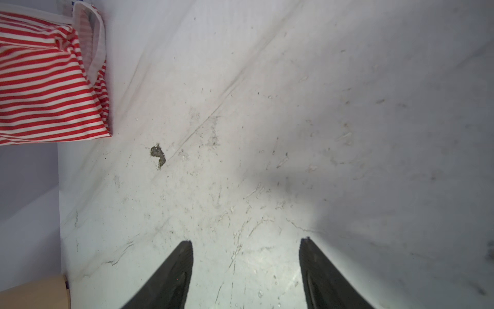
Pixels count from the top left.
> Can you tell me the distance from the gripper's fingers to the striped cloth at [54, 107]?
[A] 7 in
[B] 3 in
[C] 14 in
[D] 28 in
[C]
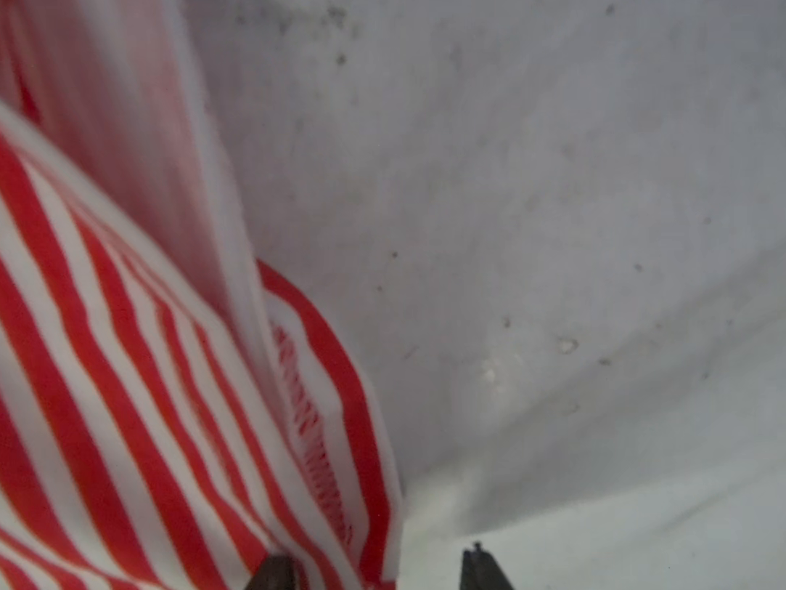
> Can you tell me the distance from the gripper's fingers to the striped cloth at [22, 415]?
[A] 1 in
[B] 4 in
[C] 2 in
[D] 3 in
[D]
